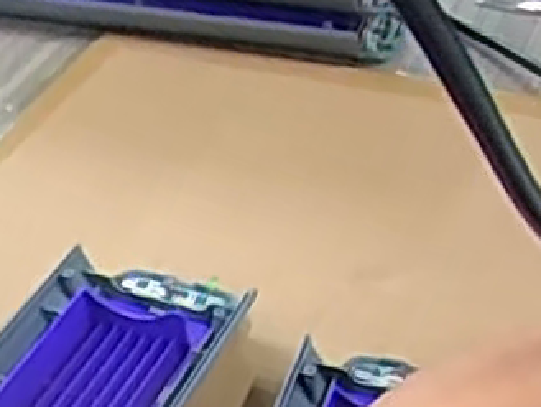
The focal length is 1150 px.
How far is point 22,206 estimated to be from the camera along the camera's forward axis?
62.2cm

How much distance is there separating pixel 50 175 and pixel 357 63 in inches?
7.80

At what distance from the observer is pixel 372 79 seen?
68.0cm

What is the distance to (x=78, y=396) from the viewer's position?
0.45 meters

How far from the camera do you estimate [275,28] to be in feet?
2.25

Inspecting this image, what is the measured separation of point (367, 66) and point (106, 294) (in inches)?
10.47

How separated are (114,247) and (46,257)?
1.62 inches

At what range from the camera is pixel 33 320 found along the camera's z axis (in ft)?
1.57

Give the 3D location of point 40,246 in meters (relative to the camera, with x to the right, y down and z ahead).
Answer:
(-0.121, 0.023, 0.618)

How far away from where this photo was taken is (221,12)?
717 mm

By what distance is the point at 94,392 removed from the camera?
455mm

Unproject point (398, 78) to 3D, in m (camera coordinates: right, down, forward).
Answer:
(0.075, -0.073, 0.673)

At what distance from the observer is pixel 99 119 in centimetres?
64.7

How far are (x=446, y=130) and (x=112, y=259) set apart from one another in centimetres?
20.2

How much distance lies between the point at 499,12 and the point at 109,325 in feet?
1.26

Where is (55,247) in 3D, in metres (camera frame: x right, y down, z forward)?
(-0.114, 0.024, 0.620)

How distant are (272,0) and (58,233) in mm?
193

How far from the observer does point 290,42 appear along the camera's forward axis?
0.69 metres
